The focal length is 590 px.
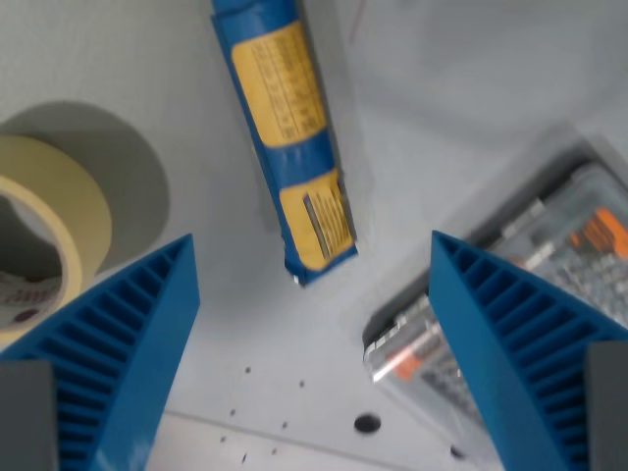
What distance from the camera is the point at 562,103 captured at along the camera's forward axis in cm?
30.6

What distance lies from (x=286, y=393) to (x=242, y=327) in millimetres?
58

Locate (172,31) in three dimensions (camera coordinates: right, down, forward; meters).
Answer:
(-0.070, -0.102, 0.290)

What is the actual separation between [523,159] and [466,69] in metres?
0.059

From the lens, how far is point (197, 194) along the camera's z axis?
32.7 cm

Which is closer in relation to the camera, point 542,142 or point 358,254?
point 542,142

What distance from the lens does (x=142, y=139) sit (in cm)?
31.3

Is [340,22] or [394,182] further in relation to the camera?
[394,182]

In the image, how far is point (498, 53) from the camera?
29.6 centimetres

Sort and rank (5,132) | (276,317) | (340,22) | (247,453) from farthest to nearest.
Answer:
1. (247,453)
2. (276,317)
3. (5,132)
4. (340,22)

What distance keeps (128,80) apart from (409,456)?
0.987 feet

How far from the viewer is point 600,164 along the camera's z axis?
32.0cm

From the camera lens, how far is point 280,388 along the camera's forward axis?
38.6cm

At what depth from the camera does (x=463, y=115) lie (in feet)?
1.013

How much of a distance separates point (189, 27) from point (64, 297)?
14.7cm

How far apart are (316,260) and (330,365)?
9.5cm

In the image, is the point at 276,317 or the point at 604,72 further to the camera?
the point at 276,317

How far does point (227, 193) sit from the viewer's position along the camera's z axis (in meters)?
0.327

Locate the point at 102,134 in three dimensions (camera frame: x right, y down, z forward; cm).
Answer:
(-11.2, -5.6, 31.2)

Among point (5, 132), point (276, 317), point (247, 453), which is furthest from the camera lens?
point (247, 453)

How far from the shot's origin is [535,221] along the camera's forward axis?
31.9cm

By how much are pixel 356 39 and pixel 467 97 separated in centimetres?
6.4

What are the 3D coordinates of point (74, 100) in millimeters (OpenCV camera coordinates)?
(-124, -72, 305)
